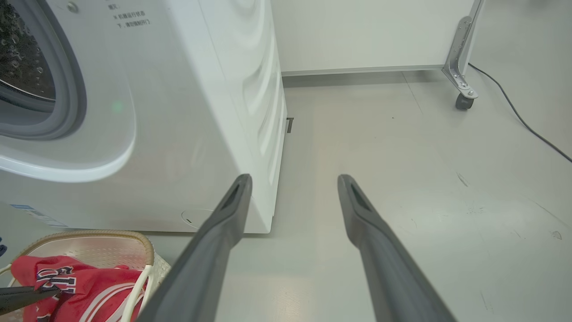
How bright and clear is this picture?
The scene is evenly and brightly lit, though the image looks a little hazy and soft.
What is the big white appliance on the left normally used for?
It is normally used for washing clothes and other laundry.
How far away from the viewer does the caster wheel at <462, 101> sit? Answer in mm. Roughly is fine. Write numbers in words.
seven hundred eighteen millimetres
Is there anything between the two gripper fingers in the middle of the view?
No, the two gripper fingers are open and empty, with only the floor visible between them.
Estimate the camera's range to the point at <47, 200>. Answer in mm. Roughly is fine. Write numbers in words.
four hundred forty-two millimetres
